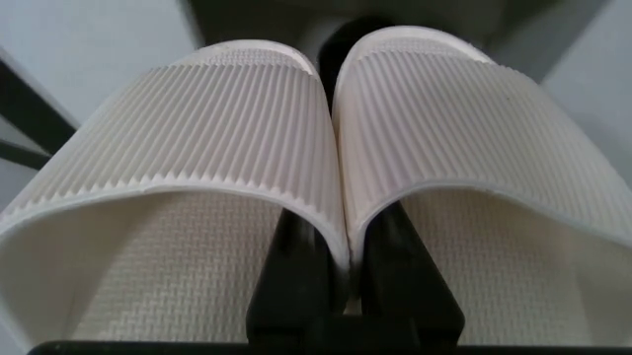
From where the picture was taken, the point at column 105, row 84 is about 38.6cm away.
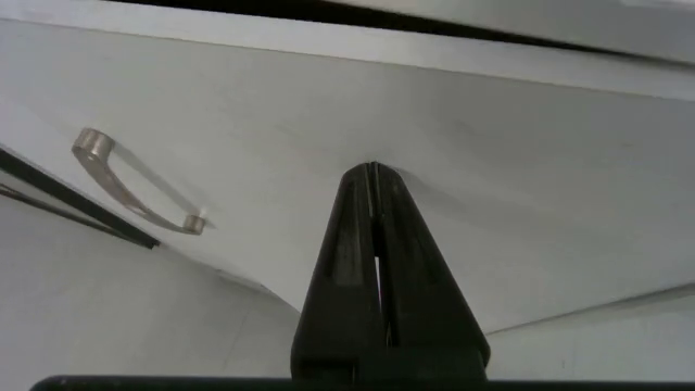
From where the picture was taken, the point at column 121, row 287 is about 96.4cm away.
